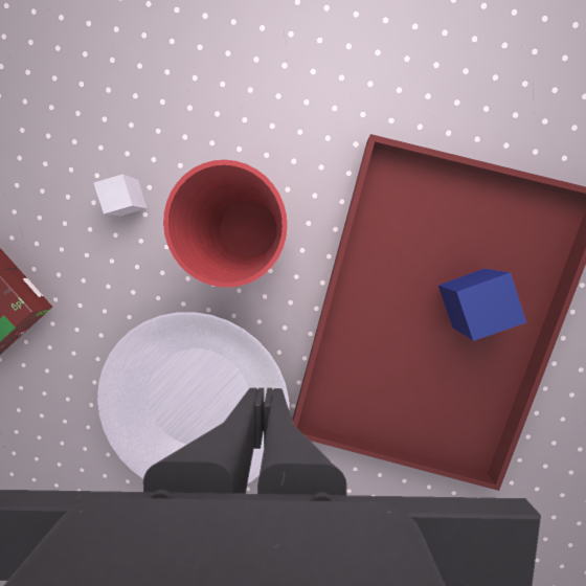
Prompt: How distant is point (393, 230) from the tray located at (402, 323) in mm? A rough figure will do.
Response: 77 millimeters

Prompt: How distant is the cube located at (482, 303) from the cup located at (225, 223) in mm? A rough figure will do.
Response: 203 millimeters

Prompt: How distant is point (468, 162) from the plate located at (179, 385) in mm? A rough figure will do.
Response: 293 millimeters

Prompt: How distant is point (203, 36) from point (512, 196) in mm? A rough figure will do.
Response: 268 millimeters

